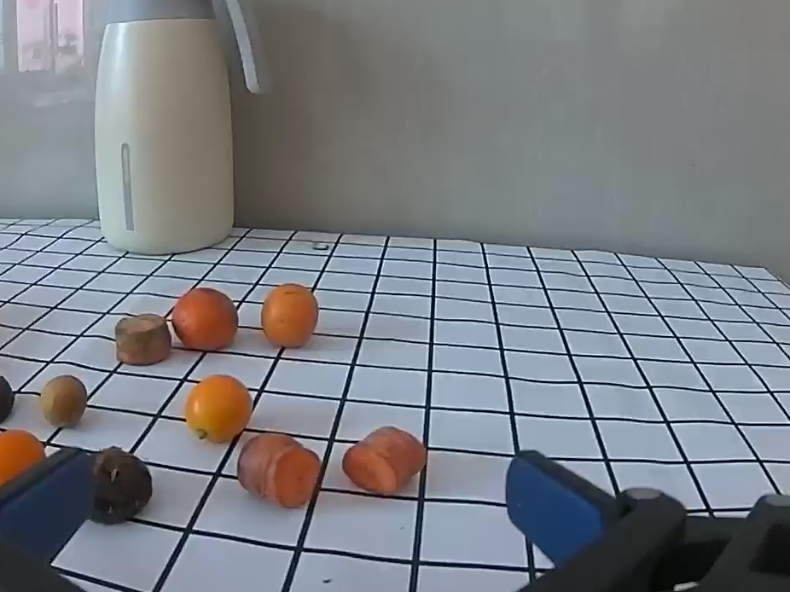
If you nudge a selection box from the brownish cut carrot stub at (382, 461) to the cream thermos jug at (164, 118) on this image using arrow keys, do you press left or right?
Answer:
left
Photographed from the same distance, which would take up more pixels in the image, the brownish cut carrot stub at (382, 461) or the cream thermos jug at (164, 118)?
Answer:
the cream thermos jug
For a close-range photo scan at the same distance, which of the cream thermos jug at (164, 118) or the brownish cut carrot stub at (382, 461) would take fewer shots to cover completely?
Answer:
the brownish cut carrot stub
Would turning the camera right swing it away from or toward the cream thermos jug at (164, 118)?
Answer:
away from
